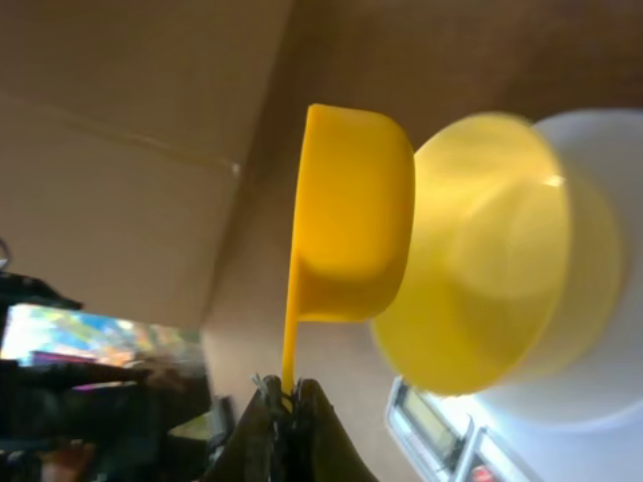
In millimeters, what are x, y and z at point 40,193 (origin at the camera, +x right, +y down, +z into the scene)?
(-553, -94, 819)

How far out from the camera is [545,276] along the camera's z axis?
19.1 cm

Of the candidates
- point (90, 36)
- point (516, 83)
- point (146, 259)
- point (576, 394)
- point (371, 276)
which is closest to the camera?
point (371, 276)

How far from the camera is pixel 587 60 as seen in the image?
24.8 centimetres

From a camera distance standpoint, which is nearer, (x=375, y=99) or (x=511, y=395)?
(x=511, y=395)

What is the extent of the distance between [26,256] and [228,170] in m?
0.448

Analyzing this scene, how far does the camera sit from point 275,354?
559mm

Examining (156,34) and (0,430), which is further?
(156,34)

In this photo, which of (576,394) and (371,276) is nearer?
(371,276)

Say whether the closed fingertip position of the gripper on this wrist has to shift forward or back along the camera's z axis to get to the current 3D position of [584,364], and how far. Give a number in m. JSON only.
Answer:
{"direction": "forward", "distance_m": 0.078}

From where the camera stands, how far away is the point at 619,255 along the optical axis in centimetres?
16.8

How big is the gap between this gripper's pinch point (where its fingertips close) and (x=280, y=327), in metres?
0.479

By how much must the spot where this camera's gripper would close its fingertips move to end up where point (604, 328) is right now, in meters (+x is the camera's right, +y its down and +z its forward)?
(0.112, -0.002, 0.074)

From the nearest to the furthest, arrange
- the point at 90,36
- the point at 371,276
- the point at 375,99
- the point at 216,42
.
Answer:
the point at 371,276 < the point at 375,99 < the point at 90,36 < the point at 216,42

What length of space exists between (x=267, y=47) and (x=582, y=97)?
772 mm

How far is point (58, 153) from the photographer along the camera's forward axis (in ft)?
2.655

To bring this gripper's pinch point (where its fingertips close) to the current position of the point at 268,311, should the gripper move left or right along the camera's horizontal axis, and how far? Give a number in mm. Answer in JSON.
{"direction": "left", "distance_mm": 70}

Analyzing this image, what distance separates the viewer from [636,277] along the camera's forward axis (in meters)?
0.164

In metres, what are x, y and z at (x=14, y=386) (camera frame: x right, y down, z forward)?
(-0.242, 0.114, 0.325)

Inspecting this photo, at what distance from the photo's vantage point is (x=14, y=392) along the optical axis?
324mm

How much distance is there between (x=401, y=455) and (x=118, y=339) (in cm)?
266.8

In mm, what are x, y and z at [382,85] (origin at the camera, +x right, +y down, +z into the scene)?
(63, -163, 456)

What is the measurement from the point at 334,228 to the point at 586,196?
0.106m

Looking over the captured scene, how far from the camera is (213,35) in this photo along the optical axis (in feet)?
2.801

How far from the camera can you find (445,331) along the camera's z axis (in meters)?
0.225

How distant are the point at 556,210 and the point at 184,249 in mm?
873

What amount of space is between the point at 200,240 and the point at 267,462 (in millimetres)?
947
